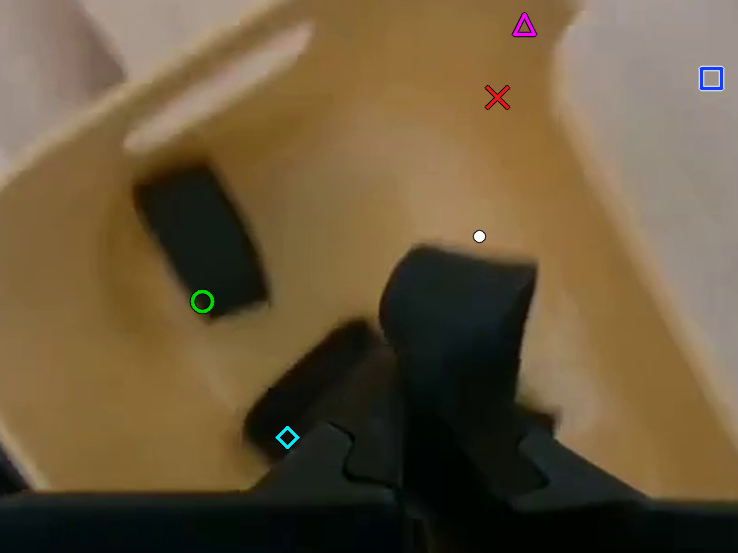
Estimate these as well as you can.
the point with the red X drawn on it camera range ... 165mm
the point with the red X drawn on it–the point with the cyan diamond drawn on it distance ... 119mm
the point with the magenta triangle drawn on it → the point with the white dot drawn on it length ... 77mm
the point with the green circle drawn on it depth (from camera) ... 158mm
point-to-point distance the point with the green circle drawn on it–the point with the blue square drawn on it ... 175mm
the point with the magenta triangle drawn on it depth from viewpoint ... 129mm
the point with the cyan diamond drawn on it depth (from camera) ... 183mm
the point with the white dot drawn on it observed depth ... 193mm
